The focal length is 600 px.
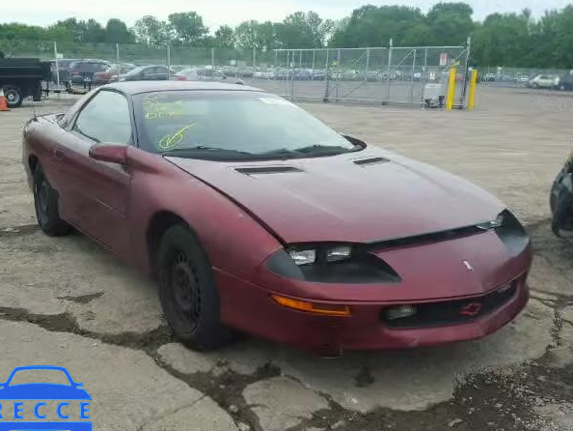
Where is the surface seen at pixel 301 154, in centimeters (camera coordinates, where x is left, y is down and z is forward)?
(-9, -38, 373)

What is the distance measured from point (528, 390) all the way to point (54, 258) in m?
3.35

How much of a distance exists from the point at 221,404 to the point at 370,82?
2443cm

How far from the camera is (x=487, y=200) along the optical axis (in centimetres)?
338

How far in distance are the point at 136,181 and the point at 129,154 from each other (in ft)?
0.69

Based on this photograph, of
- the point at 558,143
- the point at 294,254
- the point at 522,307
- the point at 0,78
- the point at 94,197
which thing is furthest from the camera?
the point at 0,78

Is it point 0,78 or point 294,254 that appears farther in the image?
point 0,78

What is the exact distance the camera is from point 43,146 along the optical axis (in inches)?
187

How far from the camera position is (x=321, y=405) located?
2664 millimetres

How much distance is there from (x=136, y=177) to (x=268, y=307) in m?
1.28

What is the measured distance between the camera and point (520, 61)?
77.8 m

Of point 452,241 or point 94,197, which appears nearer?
point 452,241

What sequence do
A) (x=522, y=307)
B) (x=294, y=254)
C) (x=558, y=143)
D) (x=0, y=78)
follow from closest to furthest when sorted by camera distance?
1. (x=294, y=254)
2. (x=522, y=307)
3. (x=558, y=143)
4. (x=0, y=78)

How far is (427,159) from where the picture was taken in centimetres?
970

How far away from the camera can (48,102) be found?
21.5 metres

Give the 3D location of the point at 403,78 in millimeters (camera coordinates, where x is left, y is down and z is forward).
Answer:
(-4835, -5631, 24858)

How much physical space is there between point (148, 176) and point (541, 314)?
251 centimetres

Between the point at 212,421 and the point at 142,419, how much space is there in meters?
0.30

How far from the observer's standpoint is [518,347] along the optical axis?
3.24 m

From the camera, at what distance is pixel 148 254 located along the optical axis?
3.38 m

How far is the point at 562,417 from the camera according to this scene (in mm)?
2604

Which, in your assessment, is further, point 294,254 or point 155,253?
point 155,253

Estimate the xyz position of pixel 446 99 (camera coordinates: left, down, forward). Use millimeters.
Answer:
(-6146, -4475, 23205)
